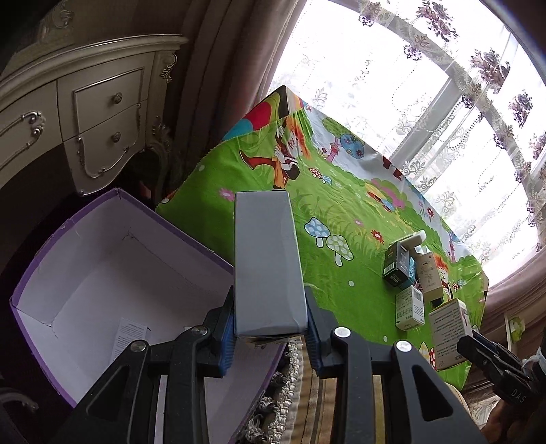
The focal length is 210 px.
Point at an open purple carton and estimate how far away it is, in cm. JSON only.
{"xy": [102, 273], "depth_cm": 26.2}
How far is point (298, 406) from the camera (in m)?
0.136
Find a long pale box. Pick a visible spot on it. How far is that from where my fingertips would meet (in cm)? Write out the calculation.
Where the fingertips would meet: at (268, 291), depth ~ 13.1 cm
Long pale box: at (268, 263), depth ~ 10.6 cm
Forward = object depth - fingertip depth = 10.6 - 13.1 = -2.5 cm
Right of the fingertips ~ 0.0 cm
Down from the fingertips ~ -2.1 cm
Straight-line distance = sqrt(forward**2 + right**2 + down**2) = sqrt((-2.5)**2 + 0.0**2 + (-2.1)**2) = 3.3 cm
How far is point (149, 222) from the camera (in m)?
0.254
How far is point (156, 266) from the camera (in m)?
0.307
